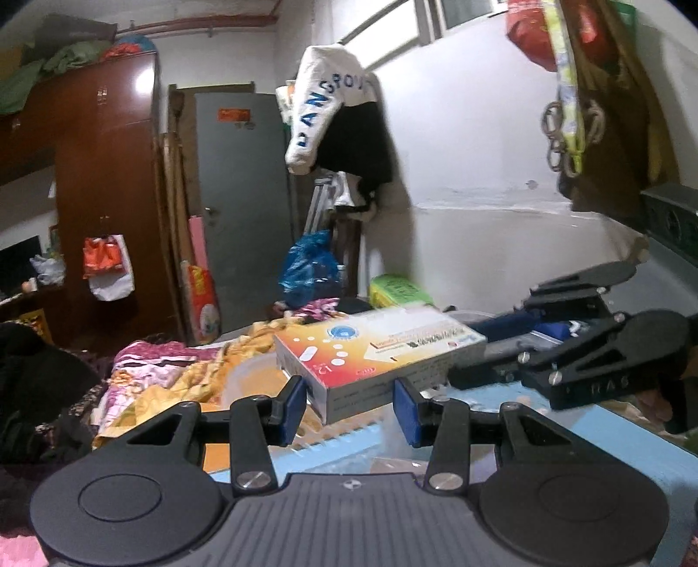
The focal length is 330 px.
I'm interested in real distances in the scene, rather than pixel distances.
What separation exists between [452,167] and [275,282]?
1926mm

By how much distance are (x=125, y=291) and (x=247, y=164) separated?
1.321m

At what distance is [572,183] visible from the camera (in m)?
0.469

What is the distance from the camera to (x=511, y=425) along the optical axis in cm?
8.4

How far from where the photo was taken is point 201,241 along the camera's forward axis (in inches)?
90.14

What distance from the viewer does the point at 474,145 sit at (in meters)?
0.905

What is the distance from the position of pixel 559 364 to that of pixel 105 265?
7.479ft

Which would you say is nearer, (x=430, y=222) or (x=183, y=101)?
(x=430, y=222)

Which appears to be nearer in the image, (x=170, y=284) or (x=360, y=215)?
(x=360, y=215)

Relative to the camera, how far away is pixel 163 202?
2014 millimetres

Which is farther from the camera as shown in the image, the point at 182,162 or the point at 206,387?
the point at 182,162

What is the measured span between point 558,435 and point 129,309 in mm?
2391

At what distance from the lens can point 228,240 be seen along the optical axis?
7.812 ft

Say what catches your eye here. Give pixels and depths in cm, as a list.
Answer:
- grey door [244, 210]: 237.8 cm
- light blue table [610, 439]: 27.0 cm
- flat orange-and-white medicine box [375, 353]: 15.9 cm

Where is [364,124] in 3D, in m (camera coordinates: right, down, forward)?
(0.066, -0.780, 1.205)

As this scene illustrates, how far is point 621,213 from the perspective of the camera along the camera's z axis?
17.20 inches

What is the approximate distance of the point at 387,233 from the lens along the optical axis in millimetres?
1446

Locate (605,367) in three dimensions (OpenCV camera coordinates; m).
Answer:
(0.122, 0.028, 0.118)
